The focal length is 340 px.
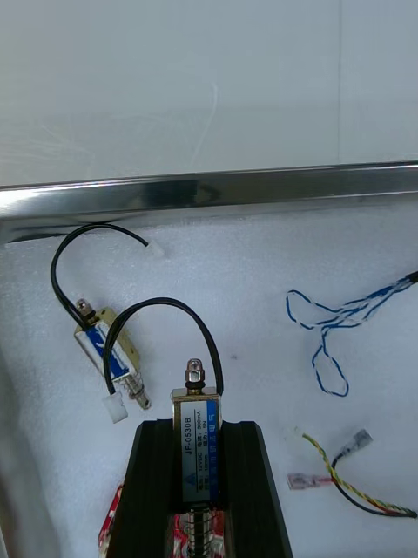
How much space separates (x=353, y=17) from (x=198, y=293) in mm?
137

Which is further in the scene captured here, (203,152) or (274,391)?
(274,391)

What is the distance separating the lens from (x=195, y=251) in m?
0.156

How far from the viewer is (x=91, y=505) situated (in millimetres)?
181

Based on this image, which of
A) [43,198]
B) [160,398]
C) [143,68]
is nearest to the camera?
[43,198]

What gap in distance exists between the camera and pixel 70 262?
151 millimetres

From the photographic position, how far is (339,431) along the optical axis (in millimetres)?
185

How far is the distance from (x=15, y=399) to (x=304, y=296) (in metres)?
0.148

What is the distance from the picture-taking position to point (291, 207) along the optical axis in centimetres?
15.2

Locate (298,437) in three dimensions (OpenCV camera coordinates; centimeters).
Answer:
(5.3, 9.0, 18.3)

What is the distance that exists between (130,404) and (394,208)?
0.159 metres

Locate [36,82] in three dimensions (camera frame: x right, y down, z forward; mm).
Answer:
(-67, -76, 137)

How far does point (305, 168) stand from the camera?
12.7 centimetres

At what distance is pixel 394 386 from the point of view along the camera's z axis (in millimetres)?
181

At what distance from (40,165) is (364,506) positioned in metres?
0.251

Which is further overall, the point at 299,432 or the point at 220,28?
the point at 299,432

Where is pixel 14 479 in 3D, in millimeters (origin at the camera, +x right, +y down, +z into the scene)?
(-92, 102, 166)

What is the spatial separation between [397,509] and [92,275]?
0.724 ft

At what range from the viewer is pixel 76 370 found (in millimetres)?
163

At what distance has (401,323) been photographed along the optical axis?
17.3cm

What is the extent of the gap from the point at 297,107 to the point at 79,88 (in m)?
0.093

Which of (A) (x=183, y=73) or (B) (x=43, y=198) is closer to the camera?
(B) (x=43, y=198)

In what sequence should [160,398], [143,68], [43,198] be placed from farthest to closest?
[160,398], [143,68], [43,198]
